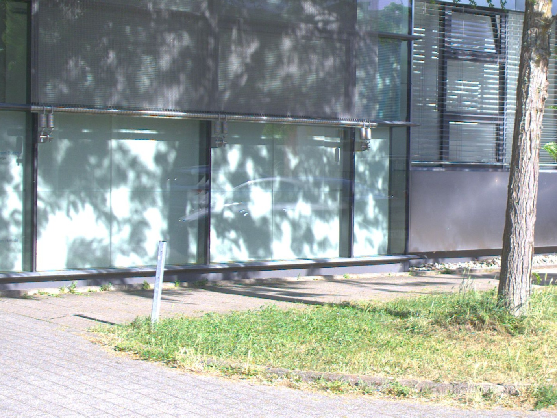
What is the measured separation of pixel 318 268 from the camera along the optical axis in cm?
1603

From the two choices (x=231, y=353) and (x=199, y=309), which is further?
(x=199, y=309)

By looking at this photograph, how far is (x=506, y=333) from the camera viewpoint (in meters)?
11.5

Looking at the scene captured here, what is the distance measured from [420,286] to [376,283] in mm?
563

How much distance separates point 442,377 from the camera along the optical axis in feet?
32.1

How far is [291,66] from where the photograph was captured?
51.0ft

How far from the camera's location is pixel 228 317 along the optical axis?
1222 cm

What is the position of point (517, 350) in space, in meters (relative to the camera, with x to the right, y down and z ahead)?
(1.95, 1.14, 10.97)

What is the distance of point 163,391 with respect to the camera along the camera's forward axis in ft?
30.3

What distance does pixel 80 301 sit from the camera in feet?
43.4

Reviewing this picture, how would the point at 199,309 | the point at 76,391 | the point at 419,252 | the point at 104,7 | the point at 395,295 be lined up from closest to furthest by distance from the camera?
the point at 76,391
the point at 199,309
the point at 104,7
the point at 395,295
the point at 419,252

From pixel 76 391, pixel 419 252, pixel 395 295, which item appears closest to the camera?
pixel 76 391

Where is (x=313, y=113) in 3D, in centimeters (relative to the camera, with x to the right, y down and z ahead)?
(40, -110, 1570)

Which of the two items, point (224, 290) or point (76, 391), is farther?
point (224, 290)

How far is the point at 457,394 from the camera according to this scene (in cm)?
942

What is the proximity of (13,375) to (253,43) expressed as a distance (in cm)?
659

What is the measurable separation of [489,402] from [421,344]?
176 cm

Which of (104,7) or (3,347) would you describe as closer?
(3,347)

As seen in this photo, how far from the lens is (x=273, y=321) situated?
1209 centimetres

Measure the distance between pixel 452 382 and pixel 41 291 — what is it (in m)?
5.25

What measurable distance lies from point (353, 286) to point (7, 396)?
23.7ft

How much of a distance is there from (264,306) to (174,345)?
2655 mm

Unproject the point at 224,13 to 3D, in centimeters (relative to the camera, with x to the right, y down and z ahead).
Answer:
(-59, -213, 1476)
